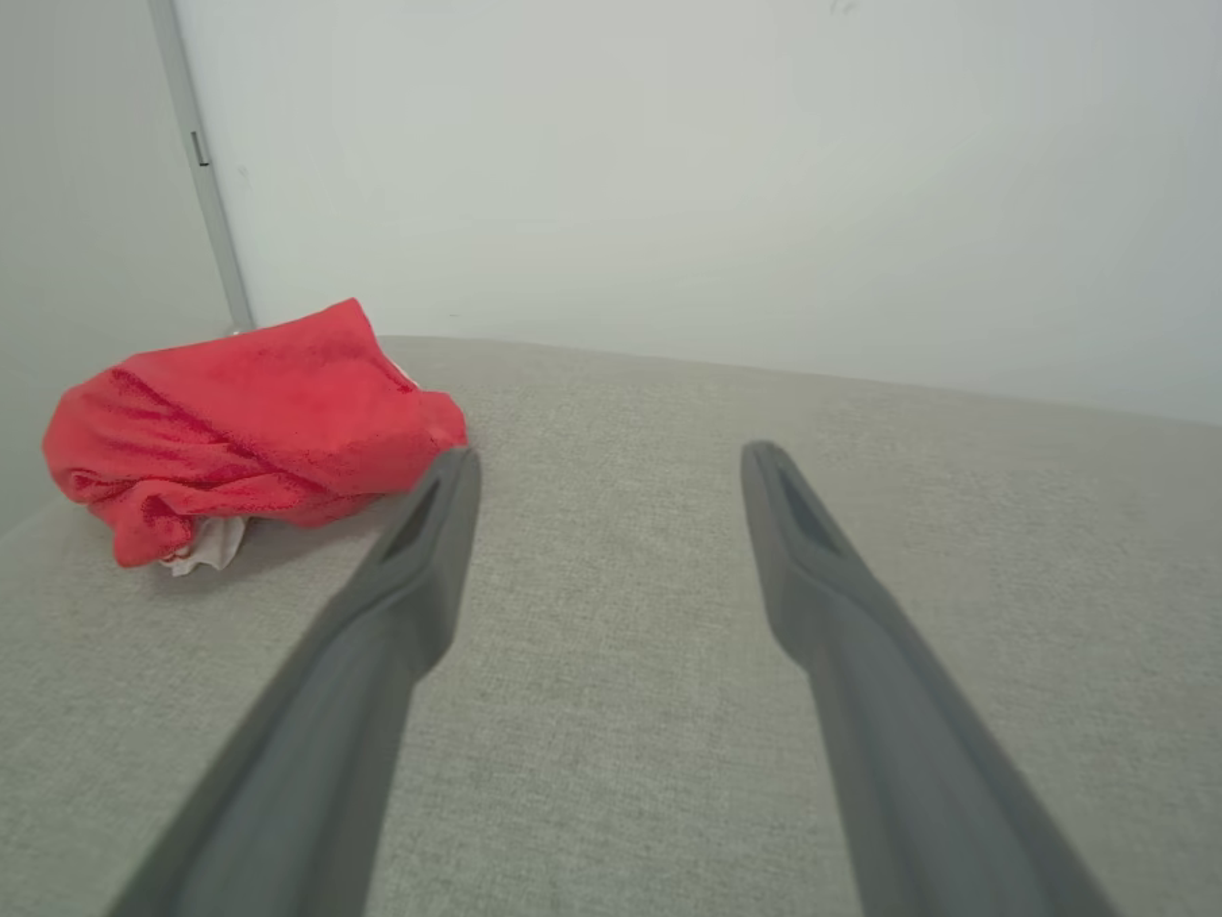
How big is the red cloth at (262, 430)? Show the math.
Actual size ≈ 15.2 cm
Opposite edges: (58, 483), (420, 390)
Size in the image = sqrt((420 - 58)^2 + (483 - 390)^2) = 374 px
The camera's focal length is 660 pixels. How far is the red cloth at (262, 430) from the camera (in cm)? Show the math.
Depth = focal length * actual size / size in the image = 660 * 15.2 / 374 = 26.8 cm
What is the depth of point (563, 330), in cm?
73.7
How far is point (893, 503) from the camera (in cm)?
33.3
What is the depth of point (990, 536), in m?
0.311
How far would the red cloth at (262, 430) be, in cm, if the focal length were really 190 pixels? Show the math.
Depth = focal length * actual size / size in the image = 190 * 15.2 / 374 = 7.7 cm
